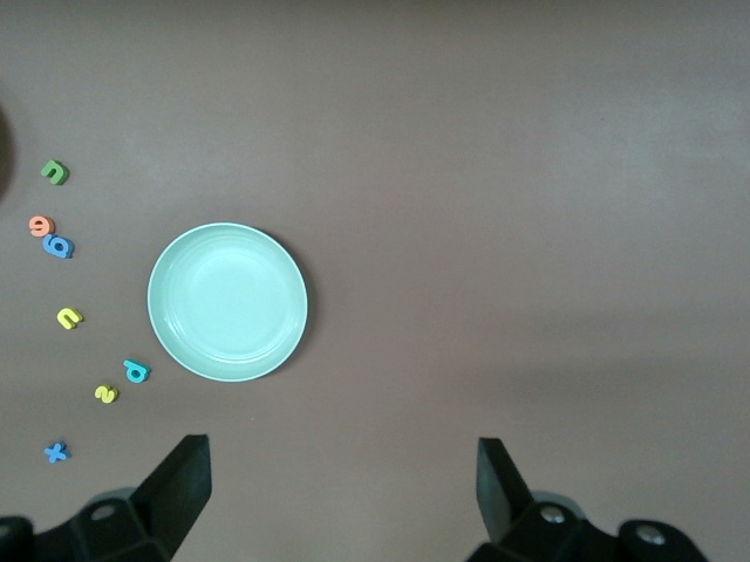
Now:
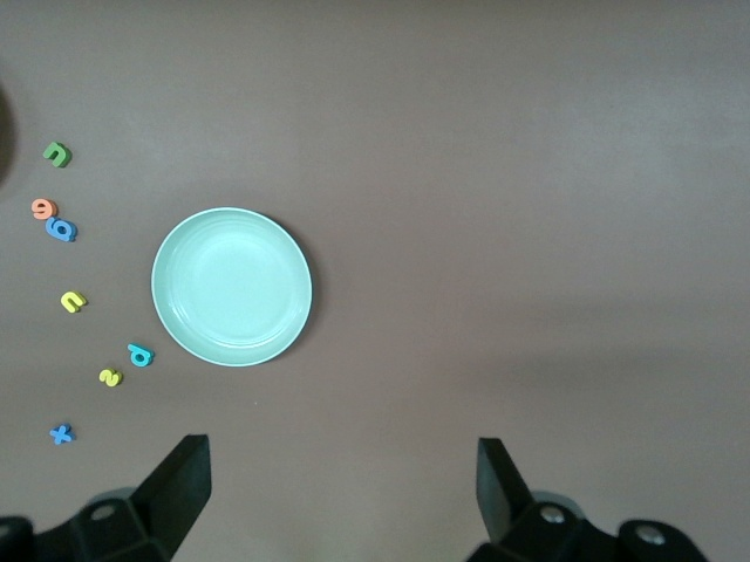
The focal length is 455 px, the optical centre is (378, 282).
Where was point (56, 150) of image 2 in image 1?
[54, 168]
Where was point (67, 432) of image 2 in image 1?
[62, 450]
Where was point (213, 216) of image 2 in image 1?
[209, 231]
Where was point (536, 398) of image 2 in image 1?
[534, 411]
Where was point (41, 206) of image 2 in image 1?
[39, 223]
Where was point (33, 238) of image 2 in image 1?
[30, 255]
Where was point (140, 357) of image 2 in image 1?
[136, 373]
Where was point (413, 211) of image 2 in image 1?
[407, 224]
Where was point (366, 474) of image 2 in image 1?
[364, 490]
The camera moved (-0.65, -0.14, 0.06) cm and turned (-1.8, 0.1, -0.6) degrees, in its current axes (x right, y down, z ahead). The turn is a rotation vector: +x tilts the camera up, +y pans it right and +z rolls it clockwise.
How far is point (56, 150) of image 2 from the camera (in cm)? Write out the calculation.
Same point in image 1: (54, 168)
Lens distortion: small
Without the rotation = (54, 168) rotated by (1.8, -0.1, 0.6) degrees = (51, 149)
Parallax in x = 51 - 56 = -5 px, too small to triangulate
Depth ~ 54.7 cm
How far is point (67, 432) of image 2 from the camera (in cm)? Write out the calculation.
Same point in image 1: (62, 450)
Lens distortion: small
Without the rotation = (62, 450) rotated by (1.8, -0.1, 0.6) degrees = (63, 431)
Parallax in x = 63 - 67 = -4 px, too small to triangulate
Depth ~ 61.5 cm
